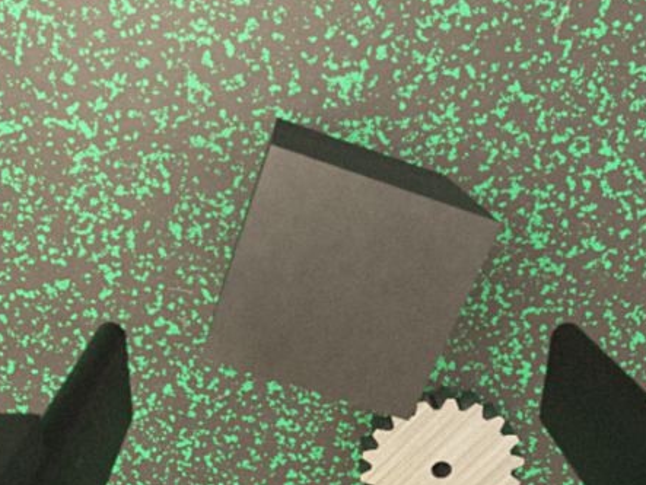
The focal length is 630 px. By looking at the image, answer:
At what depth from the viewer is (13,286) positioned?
7.51 inches

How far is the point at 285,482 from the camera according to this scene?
0.22 m

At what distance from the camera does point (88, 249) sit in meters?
0.19

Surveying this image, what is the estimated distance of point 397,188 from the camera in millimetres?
133

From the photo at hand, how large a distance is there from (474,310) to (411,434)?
0.04 metres

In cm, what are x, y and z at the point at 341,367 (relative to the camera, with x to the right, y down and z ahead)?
(0.4, 2.9, 14.6)

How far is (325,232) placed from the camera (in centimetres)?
13.6

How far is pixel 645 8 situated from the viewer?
6.90 inches

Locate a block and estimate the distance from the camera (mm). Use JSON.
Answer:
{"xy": [347, 271], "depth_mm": 139}

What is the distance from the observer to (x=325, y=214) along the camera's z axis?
134mm

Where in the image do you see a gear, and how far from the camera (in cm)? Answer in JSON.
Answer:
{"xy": [460, 471], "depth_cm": 20.8}

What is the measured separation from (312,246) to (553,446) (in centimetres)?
13.2

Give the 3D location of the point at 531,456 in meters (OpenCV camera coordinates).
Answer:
(0.071, 0.073, 0.218)

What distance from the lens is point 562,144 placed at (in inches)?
7.30
